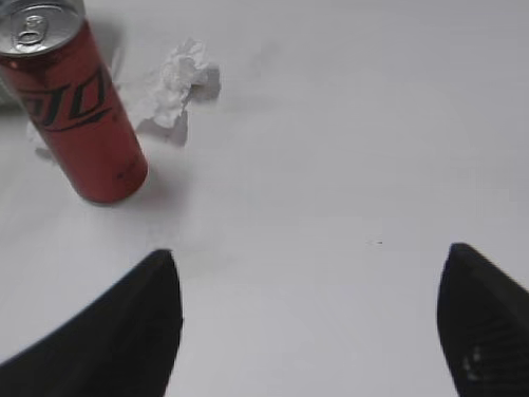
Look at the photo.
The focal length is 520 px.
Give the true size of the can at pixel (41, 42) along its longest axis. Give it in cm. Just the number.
14
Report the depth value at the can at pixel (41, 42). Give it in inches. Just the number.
11
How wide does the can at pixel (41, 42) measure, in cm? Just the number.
5
